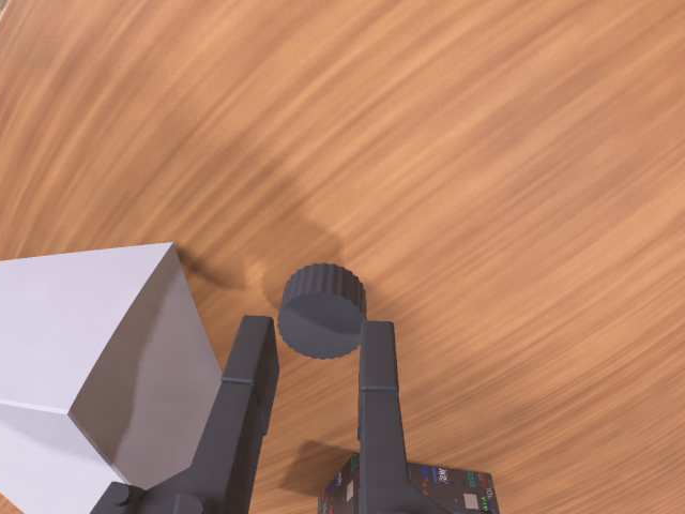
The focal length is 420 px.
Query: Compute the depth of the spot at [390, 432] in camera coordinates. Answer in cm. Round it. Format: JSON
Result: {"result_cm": 8}
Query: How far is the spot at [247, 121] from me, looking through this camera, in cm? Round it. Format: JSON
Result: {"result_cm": 12}
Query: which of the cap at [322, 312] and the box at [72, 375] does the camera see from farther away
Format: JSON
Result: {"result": "cap"}
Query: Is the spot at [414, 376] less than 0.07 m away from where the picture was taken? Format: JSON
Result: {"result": false}
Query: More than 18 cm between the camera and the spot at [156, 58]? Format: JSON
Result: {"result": false}
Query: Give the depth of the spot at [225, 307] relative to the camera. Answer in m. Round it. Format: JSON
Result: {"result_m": 0.15}
